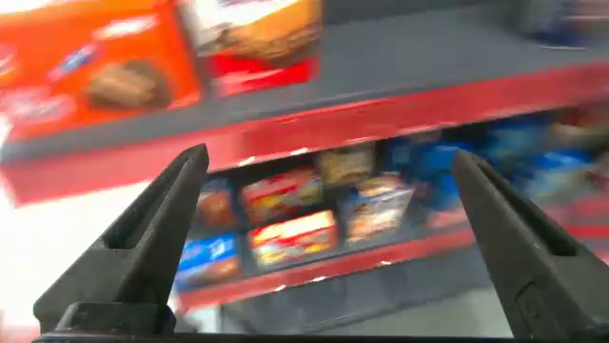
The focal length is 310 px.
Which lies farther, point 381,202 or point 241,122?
point 381,202

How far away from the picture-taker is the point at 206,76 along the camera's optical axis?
28.4 centimetres

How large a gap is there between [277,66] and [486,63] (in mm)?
231

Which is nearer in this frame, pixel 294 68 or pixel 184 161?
pixel 184 161

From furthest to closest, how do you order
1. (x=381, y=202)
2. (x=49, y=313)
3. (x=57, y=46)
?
(x=381, y=202), (x=57, y=46), (x=49, y=313)

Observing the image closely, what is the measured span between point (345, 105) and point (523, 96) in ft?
0.73

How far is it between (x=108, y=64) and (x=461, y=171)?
10.41 inches

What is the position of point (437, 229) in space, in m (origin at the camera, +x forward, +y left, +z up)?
(0.617, -0.265, -0.109)

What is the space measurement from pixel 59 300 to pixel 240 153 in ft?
0.77

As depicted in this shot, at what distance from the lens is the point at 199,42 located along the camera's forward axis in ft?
0.85

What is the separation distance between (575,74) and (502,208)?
0.39m

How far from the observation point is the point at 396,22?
38.3 cm

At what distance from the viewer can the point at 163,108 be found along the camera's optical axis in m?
0.29

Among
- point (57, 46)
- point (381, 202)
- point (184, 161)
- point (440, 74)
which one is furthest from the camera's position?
point (381, 202)

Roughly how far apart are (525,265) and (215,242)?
1.688ft

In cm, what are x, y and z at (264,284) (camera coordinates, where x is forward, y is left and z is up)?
(58.7, 7.0, -20.7)

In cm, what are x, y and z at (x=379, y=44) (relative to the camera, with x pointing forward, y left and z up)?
(35.4, -8.7, 14.4)

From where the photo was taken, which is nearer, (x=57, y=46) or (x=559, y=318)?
(x=559, y=318)

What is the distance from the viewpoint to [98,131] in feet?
0.91

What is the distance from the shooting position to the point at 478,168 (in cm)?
11.1

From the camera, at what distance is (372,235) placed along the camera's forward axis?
2.016 ft

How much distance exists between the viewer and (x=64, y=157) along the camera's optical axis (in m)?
0.27

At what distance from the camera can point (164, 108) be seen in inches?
11.47
